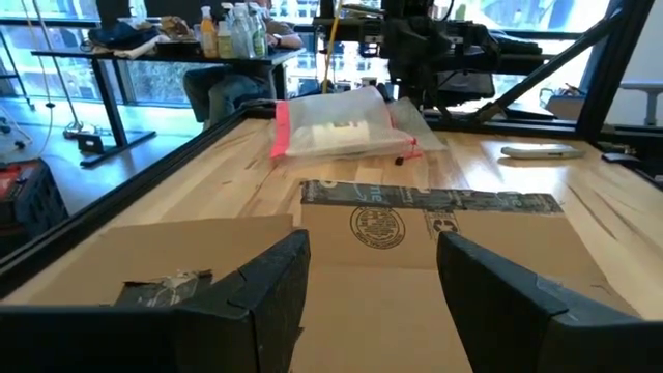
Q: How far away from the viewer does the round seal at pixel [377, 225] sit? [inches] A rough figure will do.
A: roughly 12 in
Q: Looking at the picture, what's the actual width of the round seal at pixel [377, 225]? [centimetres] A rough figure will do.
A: roughly 5 cm
